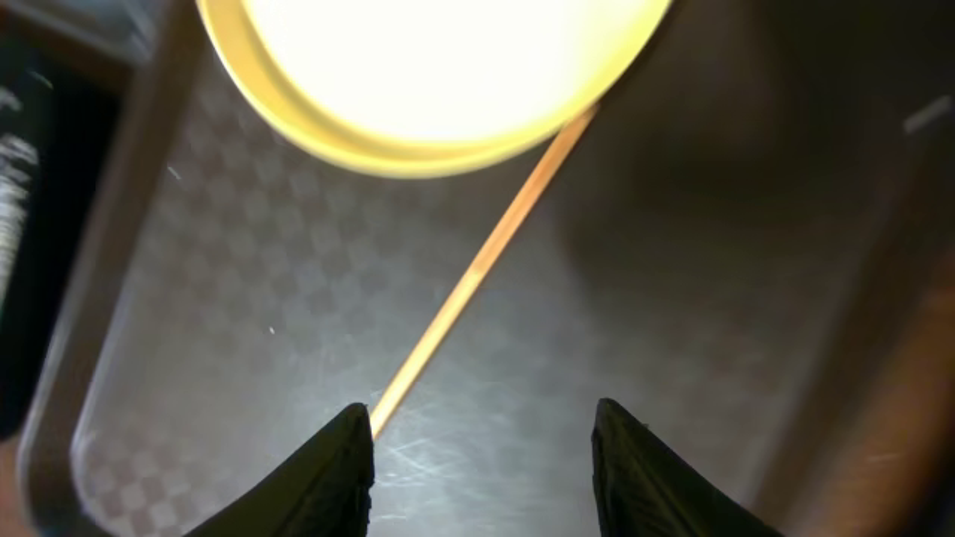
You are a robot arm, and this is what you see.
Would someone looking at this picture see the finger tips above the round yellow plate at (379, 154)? No.
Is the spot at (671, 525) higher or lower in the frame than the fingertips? Lower.
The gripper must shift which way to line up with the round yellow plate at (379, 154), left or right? Left.
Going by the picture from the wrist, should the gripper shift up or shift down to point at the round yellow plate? Up.
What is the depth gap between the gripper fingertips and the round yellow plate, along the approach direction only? 112 millimetres.
